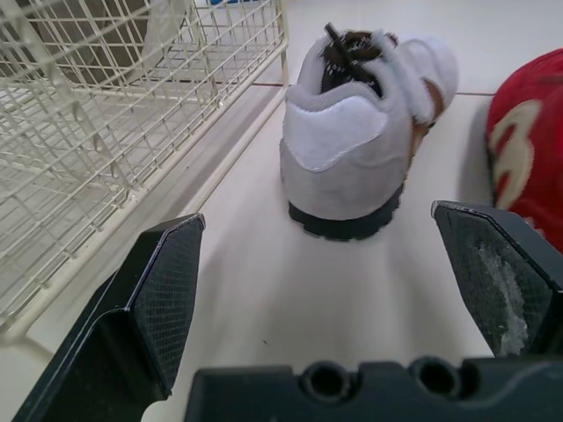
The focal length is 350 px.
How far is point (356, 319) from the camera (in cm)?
13.4
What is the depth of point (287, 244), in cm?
16.1
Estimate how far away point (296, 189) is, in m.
0.16
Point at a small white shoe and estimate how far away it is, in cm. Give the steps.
Location: (365, 168)
Opposite edges: (288, 92), (412, 156)
Span in the image = sqrt((412 - 288)^2 + (156 - 92)^2) = 140 px
True span: about 6.0 cm
Distance = focal length * true span / span in the image = 350 * 6.0 / 140 = 15.0 cm
